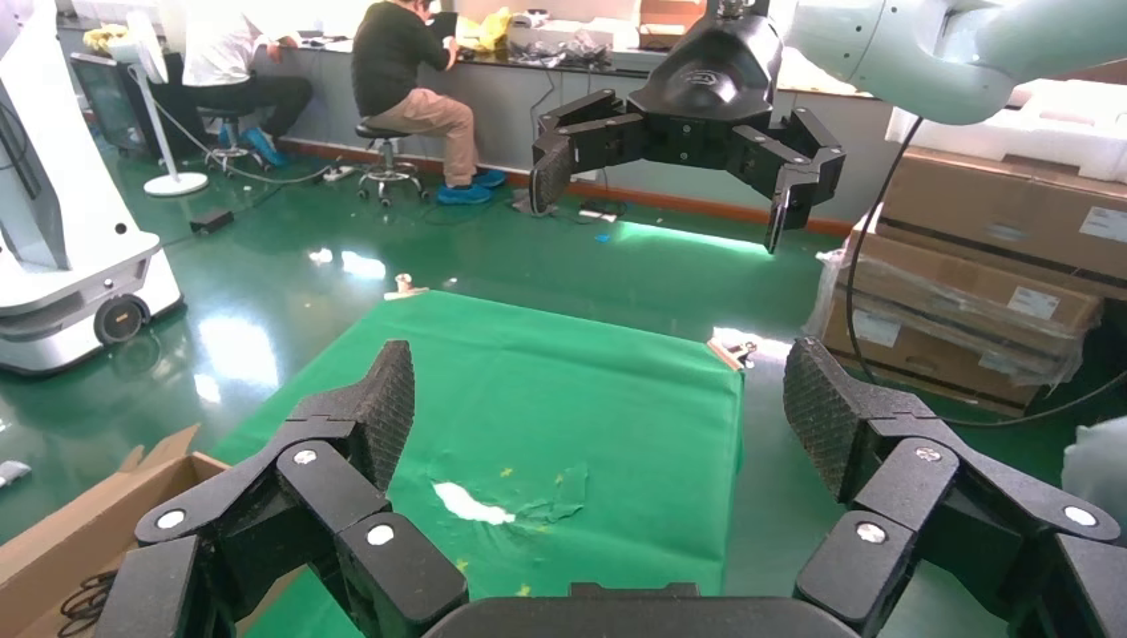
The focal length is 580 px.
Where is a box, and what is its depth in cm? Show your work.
Position in the image: (1016, 215)
Opposite edges: (1000, 268), (1029, 162)
Apparent size = sqrt((1029 - 1000)^2 + (268 - 162)^2) = 110 px
Real size: about 30.1 cm
Depth = focal length * real size / apparent size = 580 * 30.1 / 110 = 158.7 cm
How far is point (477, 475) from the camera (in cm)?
66.3
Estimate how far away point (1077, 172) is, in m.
1.597
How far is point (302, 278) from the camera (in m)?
2.664
